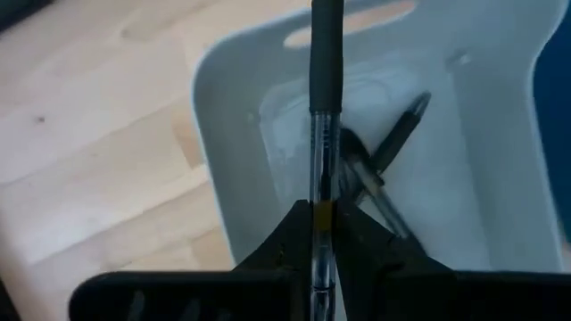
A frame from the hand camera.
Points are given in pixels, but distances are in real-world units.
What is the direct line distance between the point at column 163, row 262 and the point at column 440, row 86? 8.8 inches.
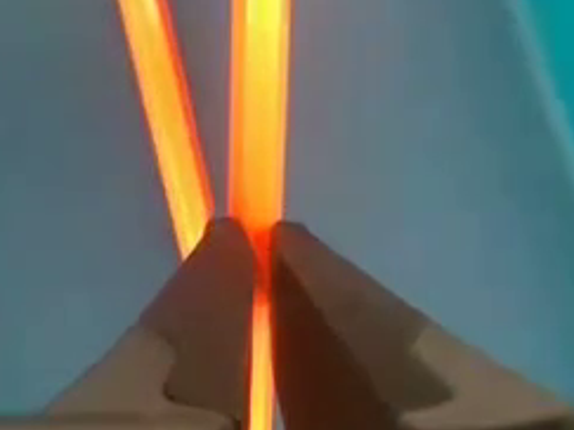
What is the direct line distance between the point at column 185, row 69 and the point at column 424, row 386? 3.2 inches.
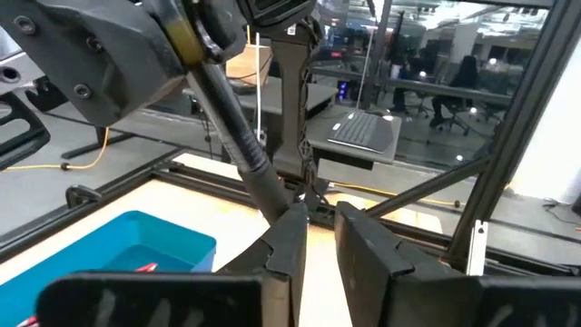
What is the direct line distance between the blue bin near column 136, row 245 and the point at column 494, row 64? 143.1 inches.
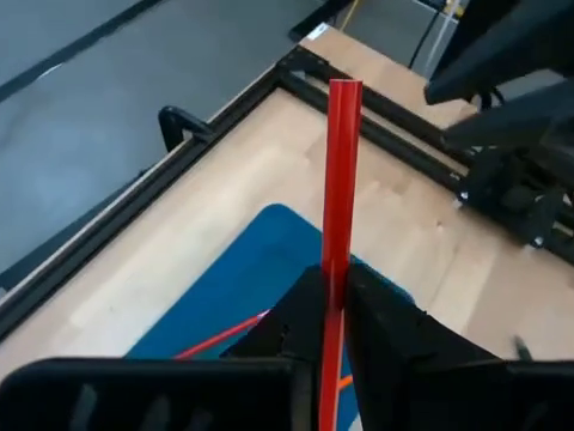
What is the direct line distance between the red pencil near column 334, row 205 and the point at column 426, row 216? 17.4 inches.
